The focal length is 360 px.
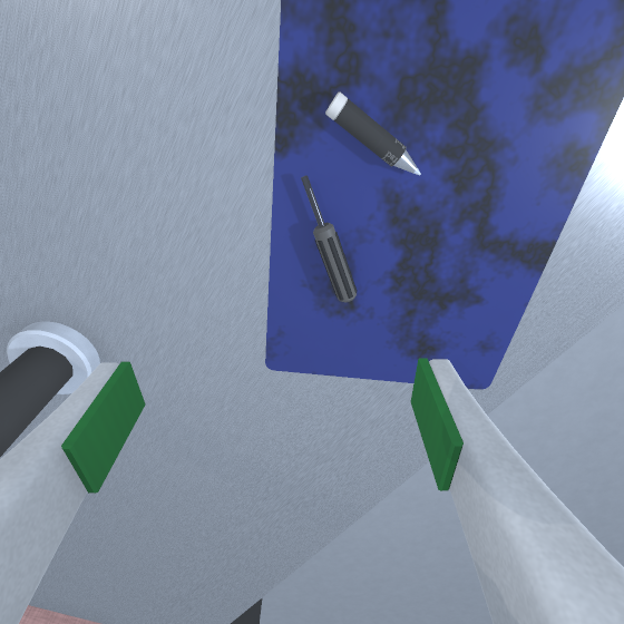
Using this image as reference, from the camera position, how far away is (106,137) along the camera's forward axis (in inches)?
11.65

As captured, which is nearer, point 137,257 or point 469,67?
point 469,67

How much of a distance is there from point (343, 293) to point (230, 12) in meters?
0.23

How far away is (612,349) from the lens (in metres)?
1.31

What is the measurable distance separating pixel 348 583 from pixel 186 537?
2163 millimetres

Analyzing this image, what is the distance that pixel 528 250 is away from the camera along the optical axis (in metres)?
0.34

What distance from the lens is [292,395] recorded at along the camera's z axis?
1.426ft

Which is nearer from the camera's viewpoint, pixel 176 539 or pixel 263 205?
pixel 263 205

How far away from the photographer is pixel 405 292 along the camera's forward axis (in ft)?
1.18

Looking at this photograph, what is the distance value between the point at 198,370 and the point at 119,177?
0.22m

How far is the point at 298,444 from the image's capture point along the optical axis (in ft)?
1.57

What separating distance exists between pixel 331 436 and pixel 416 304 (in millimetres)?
216

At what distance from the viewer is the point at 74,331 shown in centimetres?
39.2

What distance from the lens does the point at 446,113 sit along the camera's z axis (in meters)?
0.28

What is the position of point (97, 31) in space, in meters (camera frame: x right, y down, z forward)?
(-0.157, -0.205, 0.261)

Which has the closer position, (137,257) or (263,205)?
(263,205)

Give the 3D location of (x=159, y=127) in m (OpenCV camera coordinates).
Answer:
(-0.124, -0.151, 0.291)
